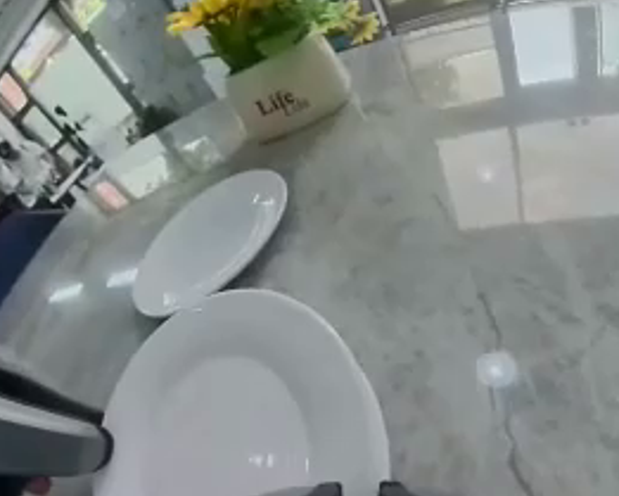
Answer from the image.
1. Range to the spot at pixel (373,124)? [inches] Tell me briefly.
In this image, the depth of the spot at pixel (373,124) is roughly 11.9 inches.
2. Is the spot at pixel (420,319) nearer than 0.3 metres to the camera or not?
yes
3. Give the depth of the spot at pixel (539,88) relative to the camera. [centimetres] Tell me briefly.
Along the camera's viewing axis, the spot at pixel (539,88) is 23.3 centimetres out.
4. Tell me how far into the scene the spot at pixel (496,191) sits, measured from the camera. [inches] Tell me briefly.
The range from the camera to the spot at pixel (496,191) is 7.2 inches.
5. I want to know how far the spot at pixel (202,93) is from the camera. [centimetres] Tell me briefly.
The range from the camera to the spot at pixel (202,93) is 332.3 centimetres.
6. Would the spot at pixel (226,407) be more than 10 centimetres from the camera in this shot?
yes
